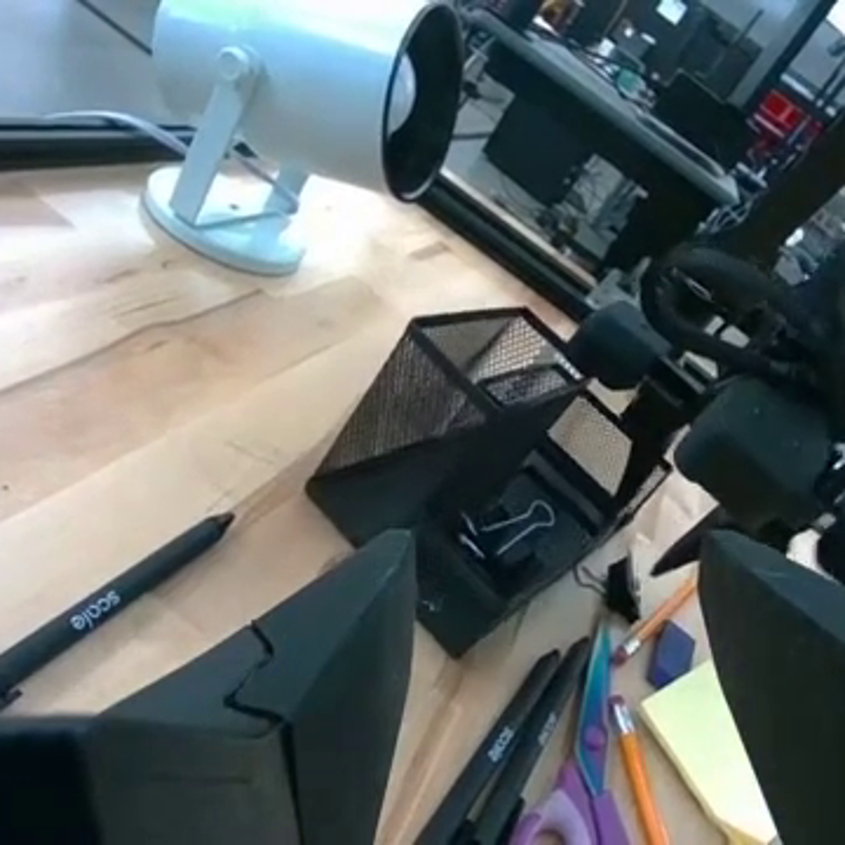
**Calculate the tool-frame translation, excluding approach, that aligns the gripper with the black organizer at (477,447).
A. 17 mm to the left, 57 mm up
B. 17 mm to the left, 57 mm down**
B.

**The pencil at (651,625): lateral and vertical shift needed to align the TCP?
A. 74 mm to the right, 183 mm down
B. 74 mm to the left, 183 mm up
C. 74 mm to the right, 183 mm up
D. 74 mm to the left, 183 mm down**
A.

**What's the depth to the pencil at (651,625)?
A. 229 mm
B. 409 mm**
B.

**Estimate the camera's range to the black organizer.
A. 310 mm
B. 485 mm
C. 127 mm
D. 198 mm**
A.

